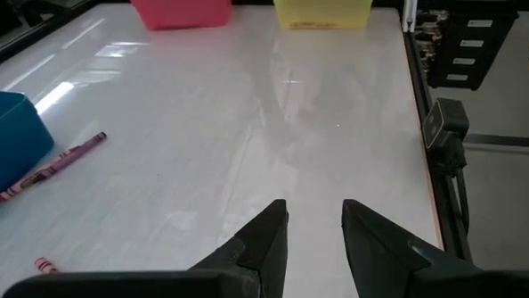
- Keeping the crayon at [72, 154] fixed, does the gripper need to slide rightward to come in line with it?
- no
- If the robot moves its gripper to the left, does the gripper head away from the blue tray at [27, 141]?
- no
